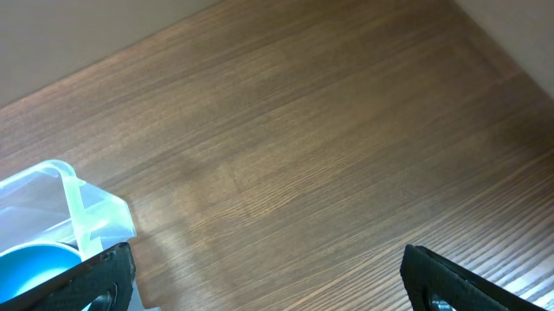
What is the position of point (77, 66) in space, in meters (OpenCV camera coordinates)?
(-0.343, -0.154, 0.485)

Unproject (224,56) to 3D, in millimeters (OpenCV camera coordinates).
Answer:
(-86, -169, 483)

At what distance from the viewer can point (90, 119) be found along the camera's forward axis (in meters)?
0.462

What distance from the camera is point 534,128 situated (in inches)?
16.36

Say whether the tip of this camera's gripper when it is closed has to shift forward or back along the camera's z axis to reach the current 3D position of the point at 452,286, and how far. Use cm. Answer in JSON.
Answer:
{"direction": "back", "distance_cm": 2.4}

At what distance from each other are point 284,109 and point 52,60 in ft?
1.270

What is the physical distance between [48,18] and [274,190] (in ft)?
1.344

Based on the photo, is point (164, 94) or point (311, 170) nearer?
point (311, 170)

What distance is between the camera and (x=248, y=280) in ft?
1.231

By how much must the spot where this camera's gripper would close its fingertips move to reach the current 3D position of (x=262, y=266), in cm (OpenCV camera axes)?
(-1.6, 11.7, 28.5)

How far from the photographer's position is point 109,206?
1.181 feet

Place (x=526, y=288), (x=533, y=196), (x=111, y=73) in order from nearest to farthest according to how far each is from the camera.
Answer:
(x=526, y=288), (x=533, y=196), (x=111, y=73)

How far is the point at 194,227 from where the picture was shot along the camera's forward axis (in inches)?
15.75

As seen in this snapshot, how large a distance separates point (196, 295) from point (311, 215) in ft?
0.615

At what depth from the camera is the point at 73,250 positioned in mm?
335

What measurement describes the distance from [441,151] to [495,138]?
0.279 ft

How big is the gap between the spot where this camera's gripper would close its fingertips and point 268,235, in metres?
0.307

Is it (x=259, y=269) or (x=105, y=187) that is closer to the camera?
(x=259, y=269)

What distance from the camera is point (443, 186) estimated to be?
39.8 cm

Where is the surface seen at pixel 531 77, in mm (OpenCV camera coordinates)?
(406, -122, 440)

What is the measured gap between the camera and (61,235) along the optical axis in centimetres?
40.4

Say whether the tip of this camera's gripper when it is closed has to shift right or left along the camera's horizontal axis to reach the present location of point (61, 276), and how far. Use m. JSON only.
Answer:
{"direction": "left", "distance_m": 0.052}

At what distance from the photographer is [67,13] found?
1.331 feet

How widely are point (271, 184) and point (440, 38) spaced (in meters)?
0.377

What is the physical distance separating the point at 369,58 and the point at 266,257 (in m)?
0.356

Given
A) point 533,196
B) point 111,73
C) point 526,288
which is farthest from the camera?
point 111,73
